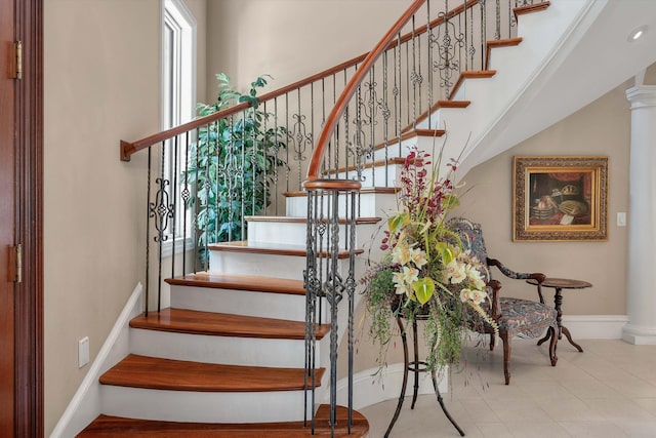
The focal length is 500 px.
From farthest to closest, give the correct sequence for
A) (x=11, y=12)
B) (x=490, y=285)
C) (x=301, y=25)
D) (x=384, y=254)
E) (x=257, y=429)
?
1. (x=301, y=25)
2. (x=490, y=285)
3. (x=384, y=254)
4. (x=257, y=429)
5. (x=11, y=12)

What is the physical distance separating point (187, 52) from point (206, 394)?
326 cm

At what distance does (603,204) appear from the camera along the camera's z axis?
4.90 meters

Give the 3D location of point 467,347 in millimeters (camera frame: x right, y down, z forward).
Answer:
(1315, 1204, 4676)

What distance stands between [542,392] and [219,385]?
7.96 ft

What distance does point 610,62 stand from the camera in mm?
3385

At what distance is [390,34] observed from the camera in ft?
9.75

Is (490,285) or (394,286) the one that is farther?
(490,285)

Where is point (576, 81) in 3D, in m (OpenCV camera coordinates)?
(1.73, -0.96, 3.46)

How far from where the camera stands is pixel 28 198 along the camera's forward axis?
1933mm

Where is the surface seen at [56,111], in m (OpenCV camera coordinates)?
(-1.16, -0.46, 2.12)

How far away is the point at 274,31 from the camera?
4980mm

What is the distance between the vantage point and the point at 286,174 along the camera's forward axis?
4.82m

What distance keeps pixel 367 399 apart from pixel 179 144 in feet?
8.23

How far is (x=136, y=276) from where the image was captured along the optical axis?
9.75 feet

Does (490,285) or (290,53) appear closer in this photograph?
(490,285)

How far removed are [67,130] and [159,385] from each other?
1222 mm

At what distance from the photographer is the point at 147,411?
237 cm

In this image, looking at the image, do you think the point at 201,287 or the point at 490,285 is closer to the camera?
the point at 201,287

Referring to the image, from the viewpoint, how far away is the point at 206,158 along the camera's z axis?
12.2ft

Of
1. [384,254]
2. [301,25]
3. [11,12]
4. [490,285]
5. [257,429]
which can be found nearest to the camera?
[11,12]

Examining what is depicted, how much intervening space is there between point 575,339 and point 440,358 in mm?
3213

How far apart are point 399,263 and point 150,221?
5.46 ft
